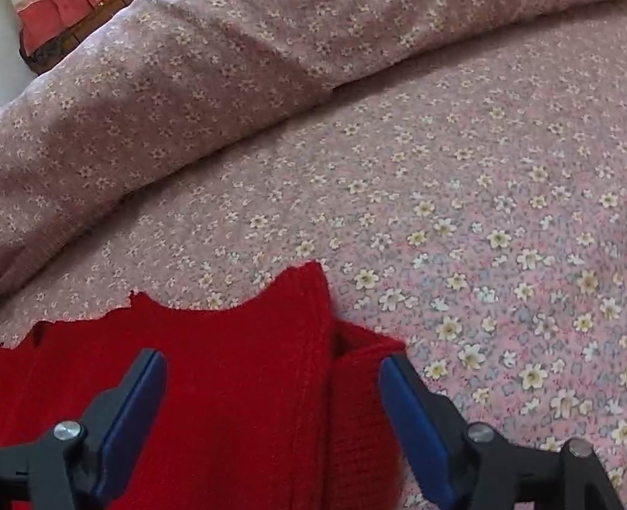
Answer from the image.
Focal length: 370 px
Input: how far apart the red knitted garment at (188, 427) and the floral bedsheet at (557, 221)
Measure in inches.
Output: approx. 8.2 inches
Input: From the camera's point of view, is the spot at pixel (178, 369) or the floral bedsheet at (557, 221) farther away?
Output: the spot at pixel (178, 369)
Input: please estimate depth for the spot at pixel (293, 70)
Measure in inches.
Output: approx. 10.4 inches
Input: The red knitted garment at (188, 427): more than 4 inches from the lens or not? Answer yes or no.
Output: yes
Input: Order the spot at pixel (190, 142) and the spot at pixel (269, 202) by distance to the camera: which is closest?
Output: the spot at pixel (269, 202)
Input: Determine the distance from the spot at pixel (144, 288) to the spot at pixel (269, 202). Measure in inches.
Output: approx. 4.5 inches
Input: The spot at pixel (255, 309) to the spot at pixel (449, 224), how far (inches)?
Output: approx. 4.4 inches
